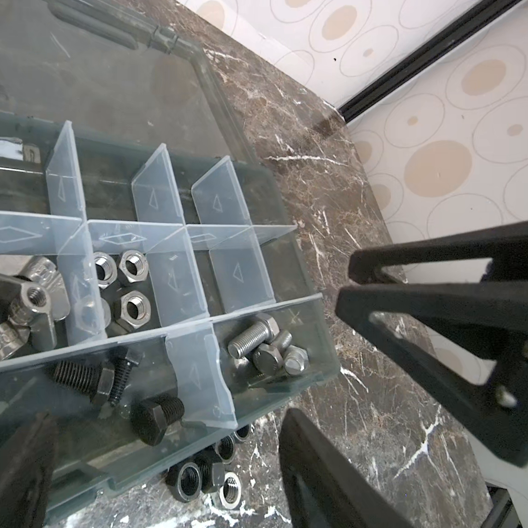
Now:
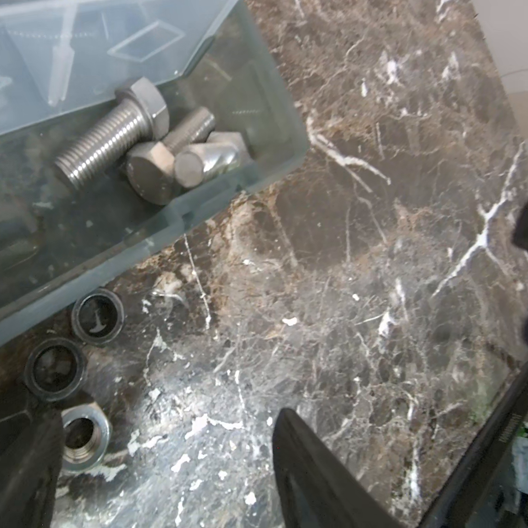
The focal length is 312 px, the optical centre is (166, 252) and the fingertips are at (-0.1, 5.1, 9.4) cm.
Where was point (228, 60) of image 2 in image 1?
[302, 316]
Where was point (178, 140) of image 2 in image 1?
[277, 345]
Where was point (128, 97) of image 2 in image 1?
[261, 321]
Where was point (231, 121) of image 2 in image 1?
[300, 343]
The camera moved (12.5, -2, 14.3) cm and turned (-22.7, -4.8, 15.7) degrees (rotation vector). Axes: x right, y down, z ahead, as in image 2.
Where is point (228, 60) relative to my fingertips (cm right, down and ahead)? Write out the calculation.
Match in image 1: (302, 316)
Lens distortion: small
With the camera's turn undone = (302, 316) rotated by (22.7, 4.8, -15.7) degrees = (333, 146)
Parallax in x = 333 - 228 = 105 px
Pixels from centre = 333 - 166 = 167 px
Depth = (focal length * move right - pixels from centre * move ahead) / parallax = (312 * 12.5 - 167 * 14.3) / 105 = (3900 - 2388.1) / 105 = 1511.9 / 105 = 14.4 cm
Right of the camera ~ 2.9 cm
Down from the camera ~ -8.3 cm
From the fingertips = (right, down, depth) - fingertips = (2.9, -8.3, 14.4) - (-0.1, 5.1, 9.4) = (3.0, -13.4, 5.0) cm
Is that point where the fingertips would close? no
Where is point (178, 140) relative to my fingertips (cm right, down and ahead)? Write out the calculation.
Match in image 1: (277, 345)
Lens distortion: small
With the camera's turn undone = (277, 345) rotated by (22.7, 4.8, -15.7) degrees = (310, 184)
Parallax in x = 310 - 178 = 132 px
Pixels from centre = 310 - 166 = 144 px
Depth = (focal length * move right - pixels from centre * move ahead) / parallax = (312 * 12.5 - 144 * 14.3) / 132 = (3900 - 2059.2) / 132 = 1840.8 / 132 = 13.9 cm
Right of the camera ~ 0.5 cm
Down from the camera ~ -4.7 cm
From the fingertips = (right, down, depth) - fingertips = (0.5, -4.7, 13.9) - (-0.1, 5.1, 9.4) = (0.6, -9.8, 4.5) cm
Is that point where the fingertips would close? no
